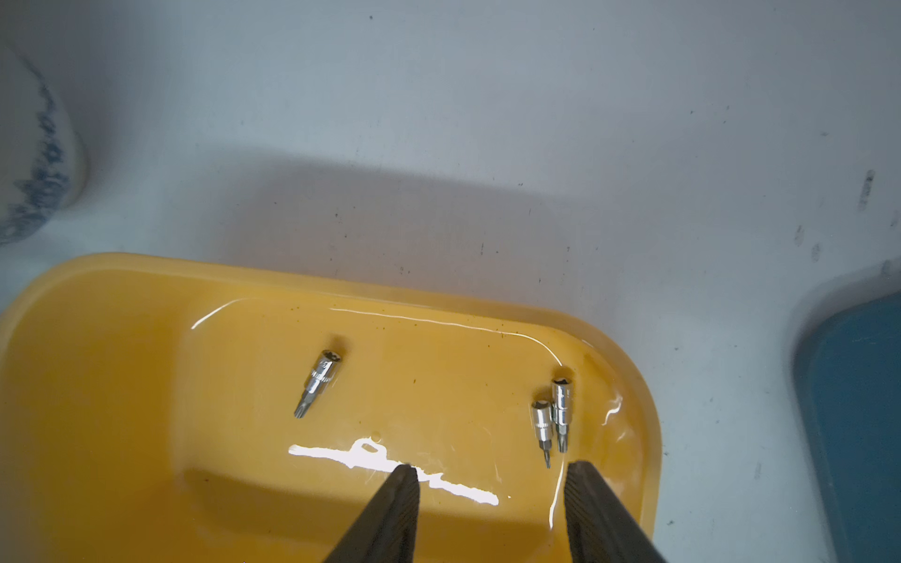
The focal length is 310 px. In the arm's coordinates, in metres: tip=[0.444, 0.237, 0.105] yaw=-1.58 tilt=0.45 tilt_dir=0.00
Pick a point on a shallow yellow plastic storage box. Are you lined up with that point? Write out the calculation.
Shallow yellow plastic storage box: pixel (161, 458)
Spot straight below the gripper: (472, 384)
Offset right in the image ~ -0.173 m
Offset up in the image ~ -0.039 m
Image right, in the arm's axes = (cos(yaw), sin(yaw)) = (cos(-1.58), sin(-1.58)) = (-0.009, -1.000)
Image up, in the arm's axes = (-sin(yaw), cos(yaw)) = (1.000, -0.009)
Move = offset right * image right + offset up * image up = -0.173 * (-0.009, -1.000) + (-0.039) * (1.000, -0.009) = (-0.037, 0.173) m
New position = tip + move = (0.444, 0.237) + (-0.037, 0.173) = (0.407, 0.410) m
Length of the move = sqrt((-0.037)**2 + 0.173**2) = 0.177 m
Lined up (within 0.02 m)? 0.177 >= 0.02, so no
